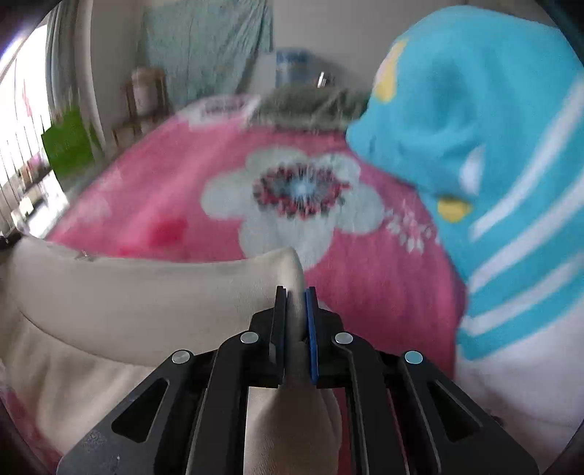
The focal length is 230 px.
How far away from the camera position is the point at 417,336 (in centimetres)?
14.4

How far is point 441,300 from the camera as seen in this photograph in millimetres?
163

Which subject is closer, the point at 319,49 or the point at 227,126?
the point at 227,126

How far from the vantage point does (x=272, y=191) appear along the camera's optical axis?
26.2 centimetres

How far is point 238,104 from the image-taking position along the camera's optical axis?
1.675ft

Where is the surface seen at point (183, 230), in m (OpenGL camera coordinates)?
(-0.113, 0.007, -0.201)

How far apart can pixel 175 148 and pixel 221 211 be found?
0.22 meters

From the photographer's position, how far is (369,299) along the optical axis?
0.17m

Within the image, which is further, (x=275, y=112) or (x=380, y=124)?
(x=275, y=112)

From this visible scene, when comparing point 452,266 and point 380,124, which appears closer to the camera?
point 452,266

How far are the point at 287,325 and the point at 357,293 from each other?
95mm

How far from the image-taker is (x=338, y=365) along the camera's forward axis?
6.8 cm

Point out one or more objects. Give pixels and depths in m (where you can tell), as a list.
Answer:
- teal sheet (208, 44)
- beige garment (139, 292): 0.136 m
- pink flowered blanket (190, 190): 0.247 m

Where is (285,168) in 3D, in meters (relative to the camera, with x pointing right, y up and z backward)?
(-0.017, 0.096, -0.302)

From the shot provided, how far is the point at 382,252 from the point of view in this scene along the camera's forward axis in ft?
0.67

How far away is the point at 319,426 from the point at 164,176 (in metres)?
0.34

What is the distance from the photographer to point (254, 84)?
4.658ft

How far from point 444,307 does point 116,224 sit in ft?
1.17
